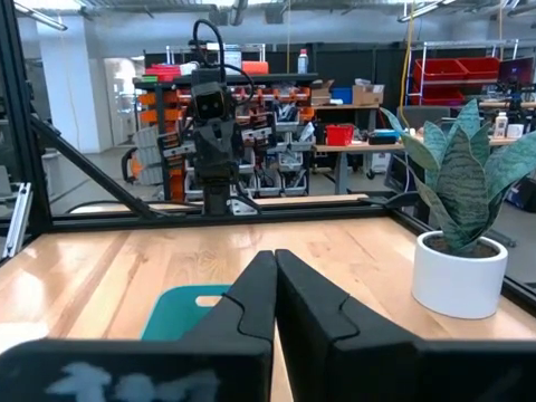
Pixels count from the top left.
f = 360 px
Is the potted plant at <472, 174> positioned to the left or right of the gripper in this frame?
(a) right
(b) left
a
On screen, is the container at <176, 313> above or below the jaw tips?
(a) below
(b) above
a
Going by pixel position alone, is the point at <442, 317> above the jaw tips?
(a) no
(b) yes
a
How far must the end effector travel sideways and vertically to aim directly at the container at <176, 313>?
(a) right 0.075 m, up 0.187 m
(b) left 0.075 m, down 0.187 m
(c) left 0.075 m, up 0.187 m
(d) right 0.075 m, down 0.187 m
b
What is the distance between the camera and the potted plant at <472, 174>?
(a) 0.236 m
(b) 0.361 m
b
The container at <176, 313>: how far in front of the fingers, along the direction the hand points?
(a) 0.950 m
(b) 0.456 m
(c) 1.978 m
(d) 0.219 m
d
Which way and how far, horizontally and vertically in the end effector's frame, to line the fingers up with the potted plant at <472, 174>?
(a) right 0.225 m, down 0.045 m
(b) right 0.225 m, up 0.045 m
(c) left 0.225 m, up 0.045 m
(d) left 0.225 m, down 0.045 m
a
